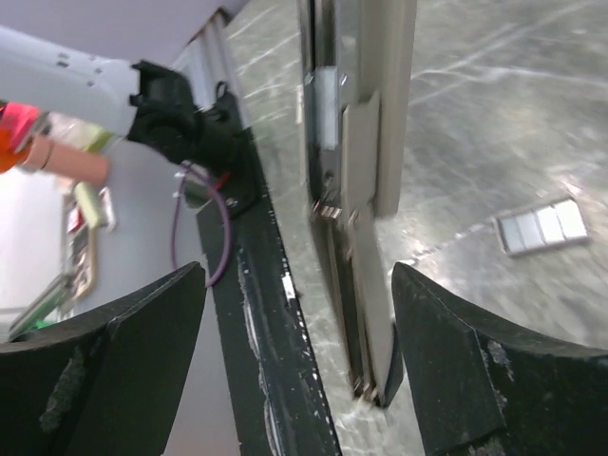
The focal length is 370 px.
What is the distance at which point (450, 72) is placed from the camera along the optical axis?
13.55 inches

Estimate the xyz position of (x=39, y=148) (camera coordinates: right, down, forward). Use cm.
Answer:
(-49.0, -13.9, 66.7)

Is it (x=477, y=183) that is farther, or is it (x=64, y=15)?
(x=64, y=15)

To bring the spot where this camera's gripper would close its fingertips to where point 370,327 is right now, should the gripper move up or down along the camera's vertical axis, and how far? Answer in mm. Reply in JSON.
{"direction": "down", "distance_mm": 28}

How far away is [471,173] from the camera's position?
31.0cm

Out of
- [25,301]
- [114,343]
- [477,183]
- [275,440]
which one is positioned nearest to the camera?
[114,343]

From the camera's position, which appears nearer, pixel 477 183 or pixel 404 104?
pixel 404 104

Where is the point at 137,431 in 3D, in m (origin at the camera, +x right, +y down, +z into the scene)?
(-0.043, 0.051, 0.092)

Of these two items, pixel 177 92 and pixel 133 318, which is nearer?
pixel 133 318

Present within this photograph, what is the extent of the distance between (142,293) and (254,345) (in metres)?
0.32

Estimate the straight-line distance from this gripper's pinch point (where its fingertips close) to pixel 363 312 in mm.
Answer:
39

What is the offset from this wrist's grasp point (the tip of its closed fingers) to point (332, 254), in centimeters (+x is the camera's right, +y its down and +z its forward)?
(1.4, -0.7, 0.5)

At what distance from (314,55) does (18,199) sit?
226.1 centimetres

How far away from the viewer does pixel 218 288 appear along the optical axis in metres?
0.46

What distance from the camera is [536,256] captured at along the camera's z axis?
0.27m

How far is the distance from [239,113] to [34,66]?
250mm

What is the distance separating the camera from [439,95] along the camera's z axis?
346 mm

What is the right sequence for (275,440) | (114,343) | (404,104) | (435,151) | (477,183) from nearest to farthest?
1. (114,343)
2. (404,104)
3. (477,183)
4. (435,151)
5. (275,440)

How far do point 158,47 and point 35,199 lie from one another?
1653 millimetres

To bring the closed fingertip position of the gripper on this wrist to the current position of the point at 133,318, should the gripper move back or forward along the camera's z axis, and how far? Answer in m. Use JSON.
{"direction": "back", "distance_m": 0.058}

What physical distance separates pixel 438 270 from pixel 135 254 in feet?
1.62

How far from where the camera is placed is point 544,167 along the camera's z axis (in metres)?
0.28

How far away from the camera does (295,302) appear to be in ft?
1.27

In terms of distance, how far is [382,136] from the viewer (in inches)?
5.30

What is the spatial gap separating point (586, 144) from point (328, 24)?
24.0 centimetres

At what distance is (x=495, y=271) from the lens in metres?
0.28

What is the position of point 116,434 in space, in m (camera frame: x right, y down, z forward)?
(-0.044, 0.047, 0.083)
